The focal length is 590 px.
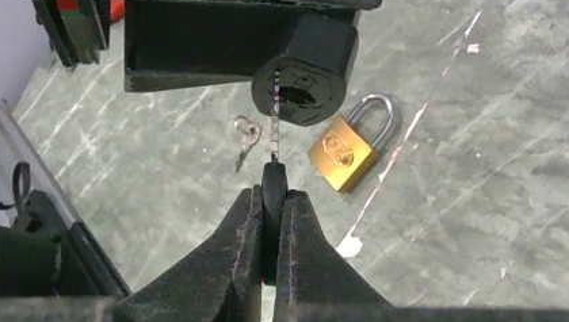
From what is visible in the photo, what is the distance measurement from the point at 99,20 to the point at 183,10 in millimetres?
49

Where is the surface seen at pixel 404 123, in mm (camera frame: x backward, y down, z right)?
(-324, -21, 66)

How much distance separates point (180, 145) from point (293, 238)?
14.11 inches

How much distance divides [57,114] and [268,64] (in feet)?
1.629

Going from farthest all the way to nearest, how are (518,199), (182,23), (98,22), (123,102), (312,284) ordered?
(123,102) > (518,199) > (182,23) > (98,22) > (312,284)

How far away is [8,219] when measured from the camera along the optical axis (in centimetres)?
57.8

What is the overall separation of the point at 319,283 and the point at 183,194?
0.356m

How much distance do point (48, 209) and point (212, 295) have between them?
1.674 ft

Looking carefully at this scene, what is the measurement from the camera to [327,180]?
34.8cm

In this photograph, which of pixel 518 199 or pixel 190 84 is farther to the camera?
pixel 518 199

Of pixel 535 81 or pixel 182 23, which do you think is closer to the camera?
pixel 182 23

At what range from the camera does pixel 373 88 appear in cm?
34.5

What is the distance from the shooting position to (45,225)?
0.535m

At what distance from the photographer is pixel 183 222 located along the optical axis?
1.394 feet

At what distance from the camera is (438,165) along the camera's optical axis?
0.993 feet

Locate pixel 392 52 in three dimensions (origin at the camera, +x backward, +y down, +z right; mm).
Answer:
(-344, -65, 64)

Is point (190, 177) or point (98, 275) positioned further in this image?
point (98, 275)

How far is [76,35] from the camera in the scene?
0.179 metres

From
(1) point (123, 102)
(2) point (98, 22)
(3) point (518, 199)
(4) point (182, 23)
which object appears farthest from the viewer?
(1) point (123, 102)

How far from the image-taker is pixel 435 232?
29.3 cm

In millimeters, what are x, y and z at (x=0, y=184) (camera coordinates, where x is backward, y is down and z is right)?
(-641, 25, -306)

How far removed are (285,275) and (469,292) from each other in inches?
8.14

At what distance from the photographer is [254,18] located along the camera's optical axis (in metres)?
0.218
